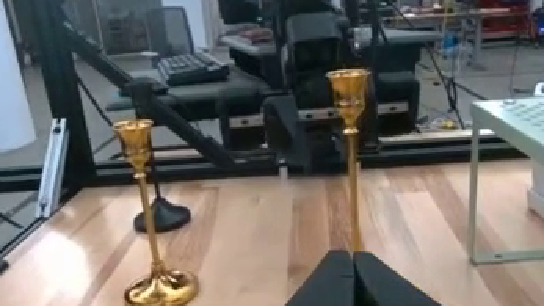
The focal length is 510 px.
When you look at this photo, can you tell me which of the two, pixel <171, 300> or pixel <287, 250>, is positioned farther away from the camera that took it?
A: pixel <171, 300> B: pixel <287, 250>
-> B
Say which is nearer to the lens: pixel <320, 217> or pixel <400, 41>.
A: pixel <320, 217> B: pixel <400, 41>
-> A
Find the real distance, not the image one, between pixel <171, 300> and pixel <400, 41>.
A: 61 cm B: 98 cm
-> B
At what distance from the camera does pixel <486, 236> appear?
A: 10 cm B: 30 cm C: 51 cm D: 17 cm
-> C
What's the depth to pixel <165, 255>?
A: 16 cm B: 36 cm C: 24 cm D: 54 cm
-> D
